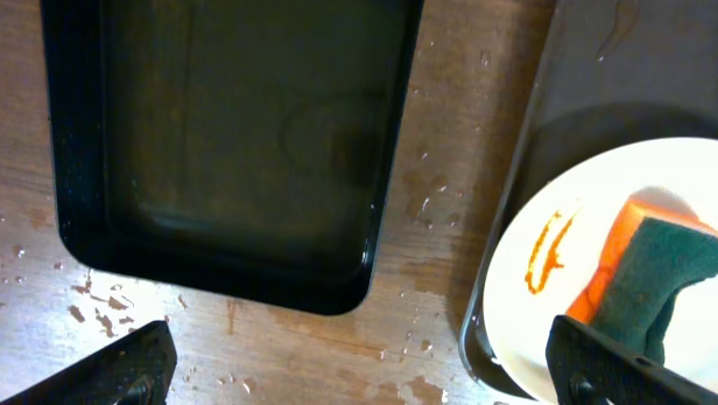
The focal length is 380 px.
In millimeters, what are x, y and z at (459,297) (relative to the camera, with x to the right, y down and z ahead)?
(68, 64, 254)

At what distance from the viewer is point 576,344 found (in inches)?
3.23

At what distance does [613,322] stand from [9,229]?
41.4 centimetres

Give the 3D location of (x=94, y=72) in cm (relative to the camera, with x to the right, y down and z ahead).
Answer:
(-15.7, -7.7, 22.5)

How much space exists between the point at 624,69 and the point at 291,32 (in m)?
0.188

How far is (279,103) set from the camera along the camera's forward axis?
0.230 m

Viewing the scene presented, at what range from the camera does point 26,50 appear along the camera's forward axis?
238 mm

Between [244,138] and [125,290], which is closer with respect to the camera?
[244,138]

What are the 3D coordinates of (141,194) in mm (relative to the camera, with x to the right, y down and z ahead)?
(-146, -5, 255)

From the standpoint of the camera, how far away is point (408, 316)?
0.860 ft

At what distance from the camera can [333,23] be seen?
8.47 inches

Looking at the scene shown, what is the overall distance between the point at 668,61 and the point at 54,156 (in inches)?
13.44

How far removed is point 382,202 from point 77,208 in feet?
0.610

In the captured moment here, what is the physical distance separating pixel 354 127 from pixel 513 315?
161 millimetres

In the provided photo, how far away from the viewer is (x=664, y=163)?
20.9 cm

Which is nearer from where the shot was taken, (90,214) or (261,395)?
(90,214)

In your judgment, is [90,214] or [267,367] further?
[267,367]

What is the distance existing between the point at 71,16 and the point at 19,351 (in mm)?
271

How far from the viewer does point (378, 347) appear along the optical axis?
0.891 ft

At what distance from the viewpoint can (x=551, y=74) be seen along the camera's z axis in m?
0.212

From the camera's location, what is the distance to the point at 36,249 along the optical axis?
0.909 feet
